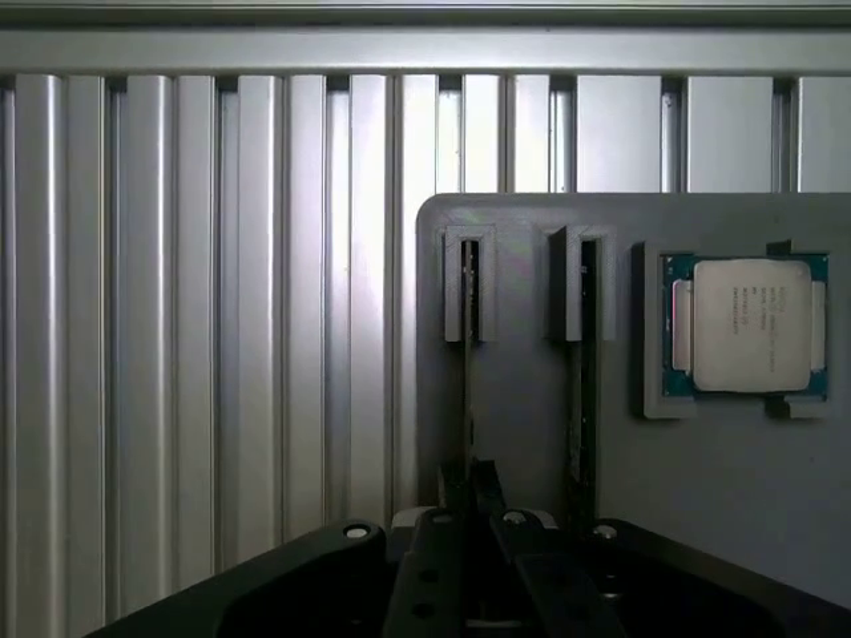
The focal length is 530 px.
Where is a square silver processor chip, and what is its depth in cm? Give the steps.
Position in the image: (751, 335)
Endpoints: (752, 259), (752, 392)
Apparent size = 392 − 259 = 133 px
True size ≈ 4.3 cm
Distance from the camera = focal length × true size / apparent size = 530 × 4.3 / 133 = 17.1 cm
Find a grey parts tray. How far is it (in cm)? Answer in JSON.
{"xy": [734, 475], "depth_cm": 17.8}
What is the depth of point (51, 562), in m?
0.189
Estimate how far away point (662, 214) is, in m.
0.178
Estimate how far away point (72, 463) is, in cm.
18.9
